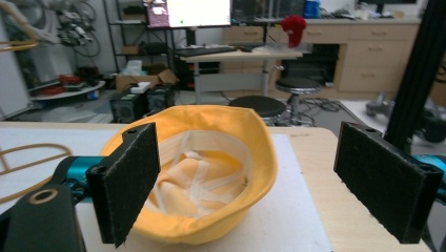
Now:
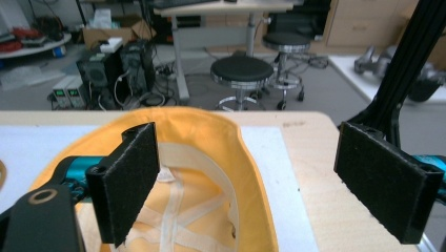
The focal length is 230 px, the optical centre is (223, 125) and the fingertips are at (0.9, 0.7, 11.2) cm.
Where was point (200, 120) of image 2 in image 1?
[223, 112]
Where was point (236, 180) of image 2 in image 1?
[253, 151]
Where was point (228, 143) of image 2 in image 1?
[246, 125]
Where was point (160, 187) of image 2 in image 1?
[189, 161]
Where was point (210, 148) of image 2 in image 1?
[232, 130]
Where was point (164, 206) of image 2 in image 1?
[193, 174]
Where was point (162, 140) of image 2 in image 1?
[193, 128]
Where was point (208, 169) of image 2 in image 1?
[230, 148]
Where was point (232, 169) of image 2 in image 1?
[250, 143]
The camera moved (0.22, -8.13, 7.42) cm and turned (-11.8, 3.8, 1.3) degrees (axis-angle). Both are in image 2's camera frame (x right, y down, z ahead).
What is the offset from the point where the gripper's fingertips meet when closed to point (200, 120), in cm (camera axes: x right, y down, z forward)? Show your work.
Same point in image 1: (223, 112)
Lens distortion: small
Corrected for the turn = (223, 112) rotated by (11.8, -3.8, -1.3) degrees = (207, 63)
Shift in y = 63 − 120 = -57 px
Pixels from centre = 63 − 125 = -62 px
Depth = (focal length × move down − pixels from centre × move ahead) ÷ shift = (230 × (-8.13) − (-62) × 7.42) ÷ (-57) = (-1869.9 − (-460.04)) ÷ (-57) = -1409.86 ÷ (-57) = 24.7 cm
Right of the camera = (x − centre x) × depth ÷ focal length = (200 − 223) × 24.7 ÷ 230 = -2.5 cm
Down from the camera = (y − centre y) × depth ÷ focal length = (120 − 125) × 24.7 ÷ 230 = -0.5 cm
Offset = (right, down, depth) − fingertips = (-2.5, -0.5, 24.7) − (0.9, 0.7, 11.2) = (-3.4, -1.2, 13.5) cm
Between the fingers? no
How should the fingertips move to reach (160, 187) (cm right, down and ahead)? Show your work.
Same point in image 1: (189, 161)
Lens distortion: small
Corrected for the turn = (189, 161) rotated by (11.8, -3.8, -1.3) degrees = (174, 114)
Shift in y = 114 − 187 = -73 px
Pixels from centre = 114 − 125 = -11 px
Depth = (focal length × move down − pixels from centre × move ahead) ÷ shift = (230 × (-8.13) − (-11) × 7.42) ÷ (-73) = (-1869.9 − (-81.62)) ÷ (-73) = -1788.28 ÷ (-73) = 24.5 cm
Right of the camera = (x − centre x) × depth ÷ focal length = (160 − 223) × 24.5 ÷ 230 = -6.7 cm
Down from the camera = (y − centre y) × depth ÷ focal length = (187 − 125) × 24.5 ÷ 230 = 6.6 cm
Offset = (right, down, depth) − fingertips = (-6.7, 6.6, 24.5) − (0.9, 0.7, 11.2) = (-7.6, 5.9, 13.3) cm
Between the fingers? no
